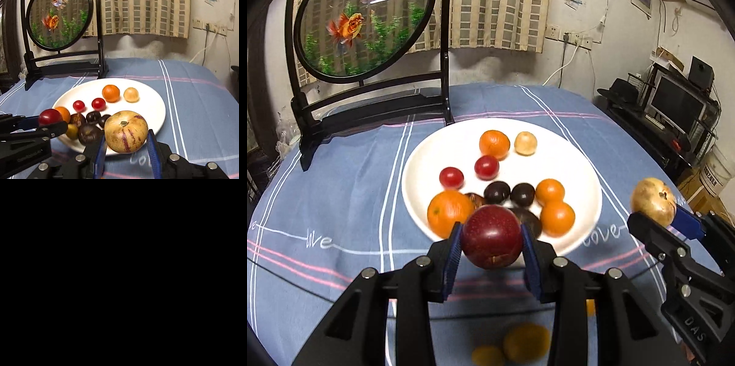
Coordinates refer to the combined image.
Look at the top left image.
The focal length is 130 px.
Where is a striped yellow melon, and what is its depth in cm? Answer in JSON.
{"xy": [126, 131], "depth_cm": 9.8}
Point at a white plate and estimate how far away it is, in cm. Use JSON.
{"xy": [157, 102], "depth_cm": 28.8}
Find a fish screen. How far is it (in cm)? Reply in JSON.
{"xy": [60, 13], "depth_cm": 33.2}
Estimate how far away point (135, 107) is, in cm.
30.8
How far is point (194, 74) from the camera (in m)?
0.434
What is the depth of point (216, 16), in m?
0.711
